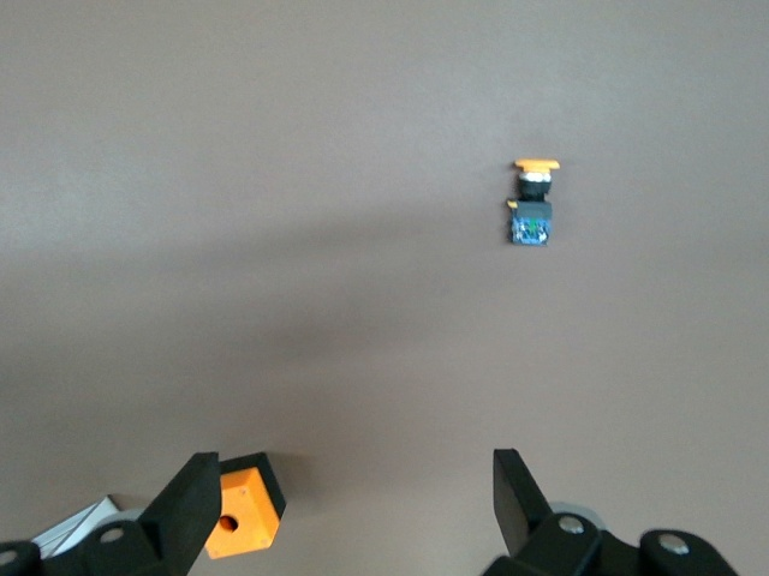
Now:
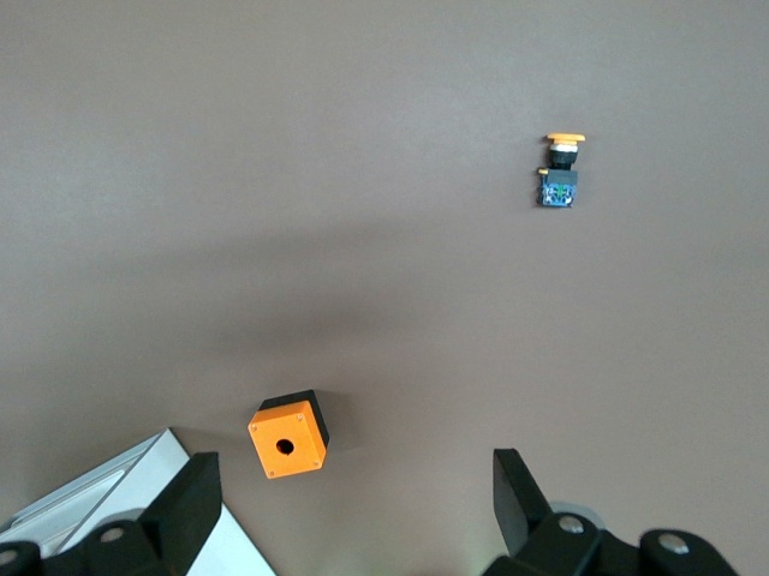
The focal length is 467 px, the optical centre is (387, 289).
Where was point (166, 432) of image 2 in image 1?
[104, 500]
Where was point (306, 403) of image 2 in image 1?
[254, 471]
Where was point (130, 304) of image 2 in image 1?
[55, 361]
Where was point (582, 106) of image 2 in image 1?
[555, 126]
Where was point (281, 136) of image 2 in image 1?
[211, 170]
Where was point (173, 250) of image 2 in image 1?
[99, 301]
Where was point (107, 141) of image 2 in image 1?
[16, 181]
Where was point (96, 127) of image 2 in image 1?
[2, 166]
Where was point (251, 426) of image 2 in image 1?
hidden
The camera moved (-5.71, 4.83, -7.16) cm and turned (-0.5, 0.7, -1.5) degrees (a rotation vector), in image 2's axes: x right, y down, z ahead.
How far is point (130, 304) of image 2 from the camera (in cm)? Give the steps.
In image 1: (55, 361)
Lens distortion: small
With the camera's turn undone = (55, 361) rotated by (0.5, -0.7, 1.5) degrees = (45, 349)
Parallax in x = 45 - 130 = -85 px
Pixels from centre = 45 - 387 = -342 px
Depth = (focal length · move right - pixels from centre · move ahead) / parallax = (467 · (-5.71) - (-342) · (-7.16)) / (-85) = (-2666.57 - 2448.72) / (-85) = -5115.29 / (-85) = 60.2 cm
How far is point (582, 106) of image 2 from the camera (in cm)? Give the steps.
In image 1: (555, 126)
Lens distortion: small
With the camera's turn undone = (555, 126) rotated by (0.5, -0.7, 1.5) degrees = (553, 127)
Parallax in x = 553 - 582 = -29 px
Pixels from centre = 553 - 387 = 166 px
Depth = (focal length · move right - pixels from centre · move ahead) / parallax = (467 · (-5.71) - 166 · (-7.16)) / (-29) = (-2666.57 - (-1188.56)) / (-29) = -1478.01 / (-29) = 51.0 cm
